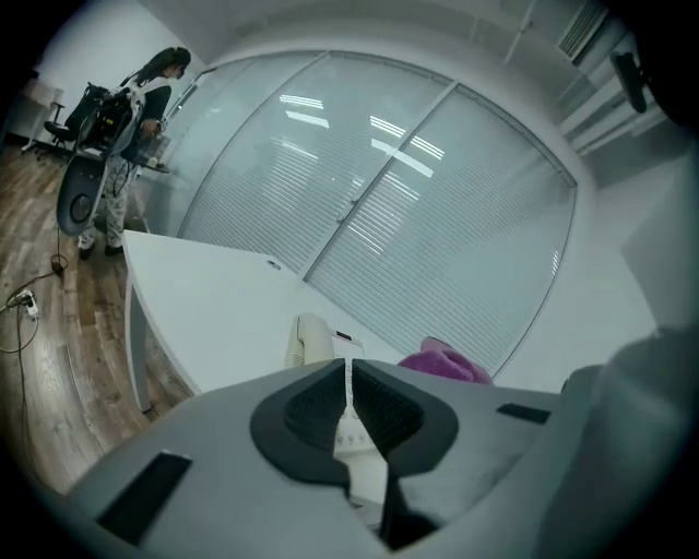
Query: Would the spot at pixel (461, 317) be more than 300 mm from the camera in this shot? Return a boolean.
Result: true
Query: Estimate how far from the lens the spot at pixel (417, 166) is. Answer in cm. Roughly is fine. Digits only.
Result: 68
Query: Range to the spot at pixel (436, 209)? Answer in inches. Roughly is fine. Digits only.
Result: 26
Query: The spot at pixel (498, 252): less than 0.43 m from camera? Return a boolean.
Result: false
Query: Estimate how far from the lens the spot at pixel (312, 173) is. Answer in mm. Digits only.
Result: 743
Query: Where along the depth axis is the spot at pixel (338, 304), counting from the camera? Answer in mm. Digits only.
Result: 748
